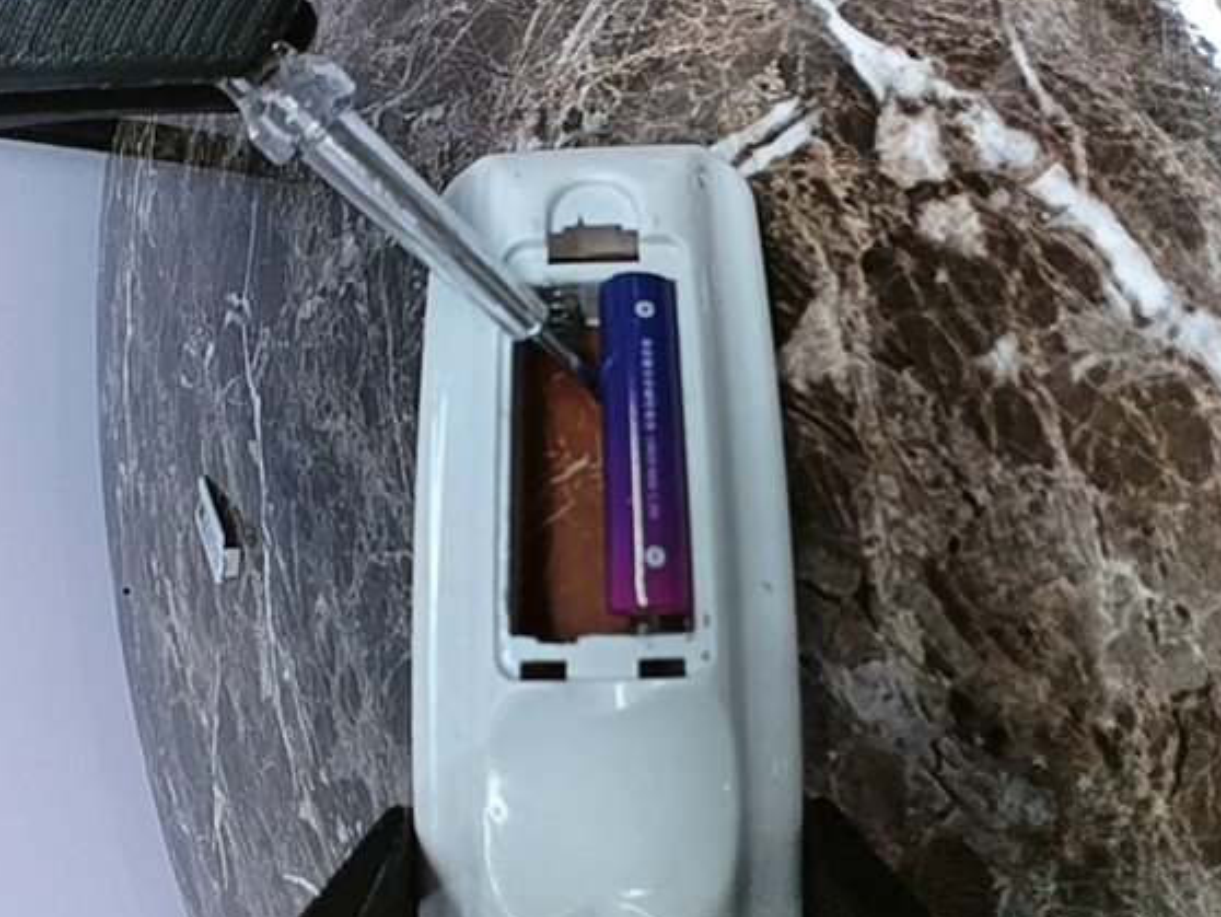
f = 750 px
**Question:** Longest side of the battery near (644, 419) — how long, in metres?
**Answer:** 0.043 metres

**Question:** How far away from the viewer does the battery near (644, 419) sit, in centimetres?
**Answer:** 9.0 centimetres

